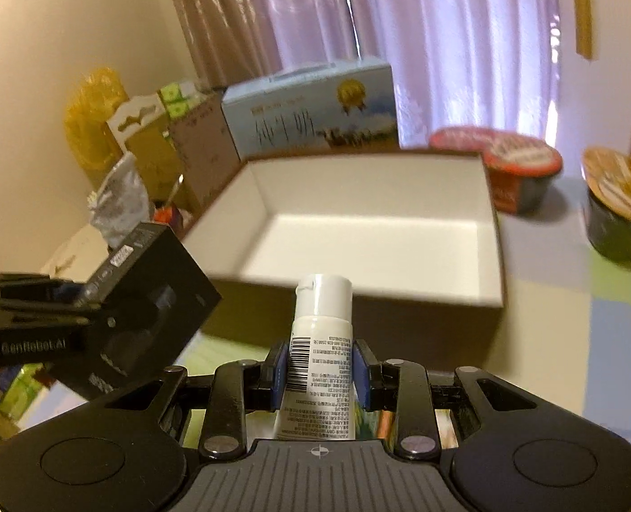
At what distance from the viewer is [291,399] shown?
0.113 meters

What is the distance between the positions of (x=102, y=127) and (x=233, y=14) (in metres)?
0.838

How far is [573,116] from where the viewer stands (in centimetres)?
78.1

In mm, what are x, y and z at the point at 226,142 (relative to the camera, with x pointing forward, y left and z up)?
(1340, 380, 487)

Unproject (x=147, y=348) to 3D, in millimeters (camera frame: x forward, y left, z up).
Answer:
(187, 106, -57)

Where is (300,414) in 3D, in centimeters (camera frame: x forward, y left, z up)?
(10.9, 0.5, -5.6)

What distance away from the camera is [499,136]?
42.7cm

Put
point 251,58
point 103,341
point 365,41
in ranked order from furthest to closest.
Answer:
point 251,58 > point 365,41 > point 103,341

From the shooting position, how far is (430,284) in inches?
14.81

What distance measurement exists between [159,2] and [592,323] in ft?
7.284

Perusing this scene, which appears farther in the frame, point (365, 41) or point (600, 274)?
point (365, 41)

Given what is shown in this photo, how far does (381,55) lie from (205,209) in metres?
1.162

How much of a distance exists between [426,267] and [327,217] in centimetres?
18.1

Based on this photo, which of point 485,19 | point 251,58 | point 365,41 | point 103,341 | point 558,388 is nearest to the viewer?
point 103,341

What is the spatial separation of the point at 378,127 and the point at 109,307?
478mm

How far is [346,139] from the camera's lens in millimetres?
523

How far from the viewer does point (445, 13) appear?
0.936m

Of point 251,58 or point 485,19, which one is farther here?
point 251,58

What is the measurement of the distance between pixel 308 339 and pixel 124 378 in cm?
13.2

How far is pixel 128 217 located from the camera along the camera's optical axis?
1.080 m

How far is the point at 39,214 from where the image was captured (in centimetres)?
116.8

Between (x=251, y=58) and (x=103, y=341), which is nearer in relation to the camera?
(x=103, y=341)

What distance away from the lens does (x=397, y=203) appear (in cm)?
45.5
